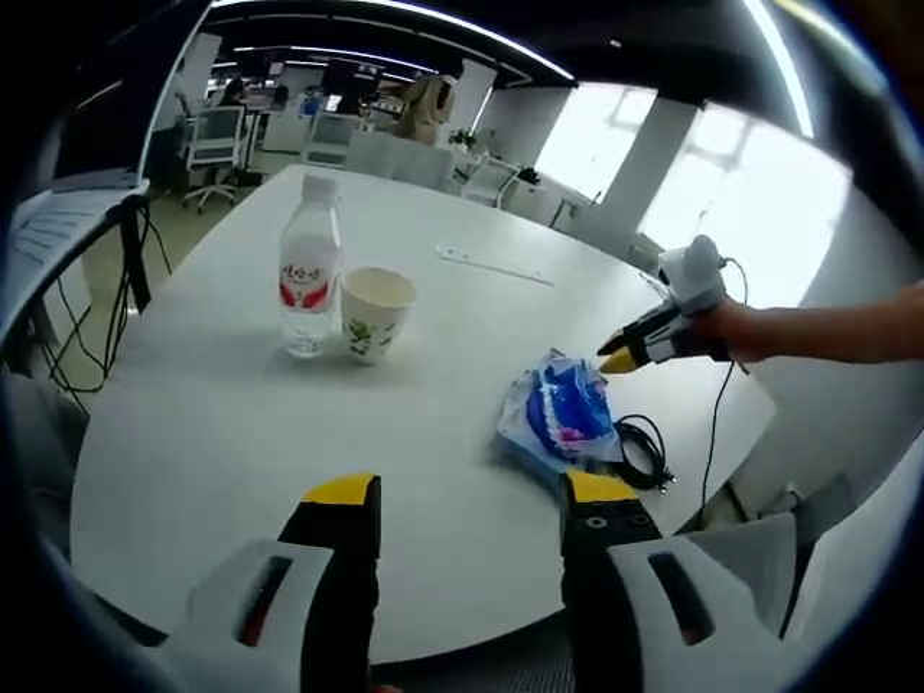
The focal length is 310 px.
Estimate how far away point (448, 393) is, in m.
0.316
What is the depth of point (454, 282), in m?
0.510
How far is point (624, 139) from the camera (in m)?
2.718
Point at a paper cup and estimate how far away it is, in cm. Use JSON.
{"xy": [374, 314], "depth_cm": 25.7}
